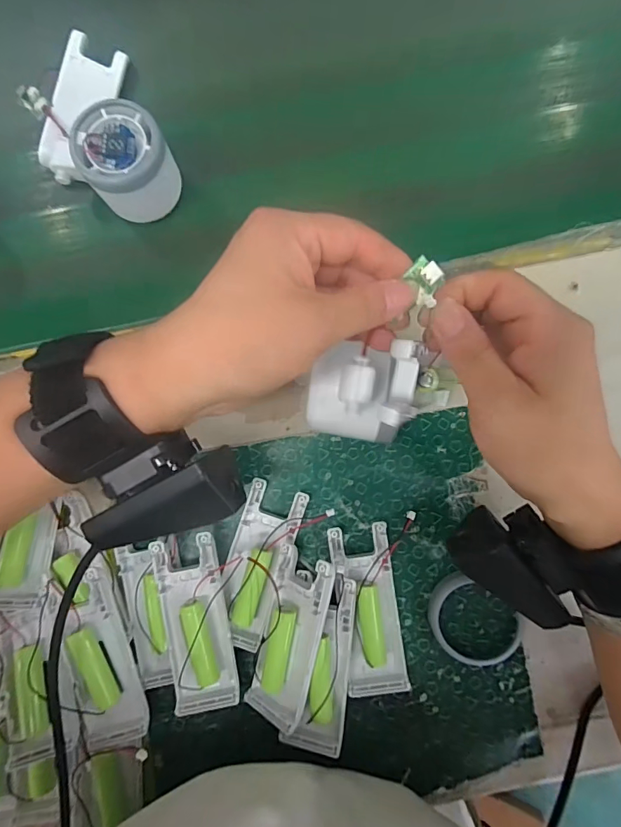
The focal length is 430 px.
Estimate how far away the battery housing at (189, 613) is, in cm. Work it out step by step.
Endpoints: (198, 532), (226, 708)
Real size ≈ 11.3 cm
Size in pixels = sqrt((226 - 198)^2 + (708 - 532)^2) = 178 px
Distance = focal length * real size / size in pixels = 430 * 11.3 / 178 = 27.3 cm
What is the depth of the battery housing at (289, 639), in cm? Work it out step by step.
Endpoints: (324, 560), (278, 730)
Real size ≈ 10.7 cm
Size in pixels = sqrt((324 - 278)^2 + (730 - 560)^2) = 176 px
Distance = focal length * real size / size in pixels = 430 * 10.7 / 176 = 26.1 cm
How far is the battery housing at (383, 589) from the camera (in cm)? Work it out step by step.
Endpoints: (375, 522), (399, 693)
Real size ≈ 11.1 cm
Size in pixels = sqrt((399 - 375)^2 + (693 - 522)^2) = 173 px
Distance = focal length * real size / size in pixels = 430 * 11.1 / 173 = 27.6 cm
